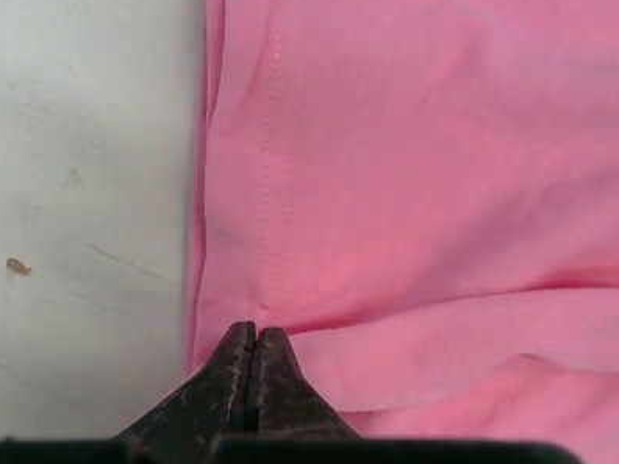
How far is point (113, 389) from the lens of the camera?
0.555 feet

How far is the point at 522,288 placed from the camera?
177 mm

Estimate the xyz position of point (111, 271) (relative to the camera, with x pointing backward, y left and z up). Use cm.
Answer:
(-16.8, 5.5, -1.1)

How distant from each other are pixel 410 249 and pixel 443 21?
6.2cm

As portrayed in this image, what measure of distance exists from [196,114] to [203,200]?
2.3 centimetres

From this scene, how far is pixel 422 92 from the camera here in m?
0.173

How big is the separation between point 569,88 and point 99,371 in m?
0.154

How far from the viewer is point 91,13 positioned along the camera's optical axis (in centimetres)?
16.6

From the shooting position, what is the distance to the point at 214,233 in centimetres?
16.7

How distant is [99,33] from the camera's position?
0.166 m

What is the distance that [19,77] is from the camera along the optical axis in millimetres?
164

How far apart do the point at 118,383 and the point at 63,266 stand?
36 mm

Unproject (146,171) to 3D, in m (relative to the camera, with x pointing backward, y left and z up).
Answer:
(-0.168, 0.045, 0.017)

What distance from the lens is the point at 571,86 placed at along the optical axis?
6.91 inches
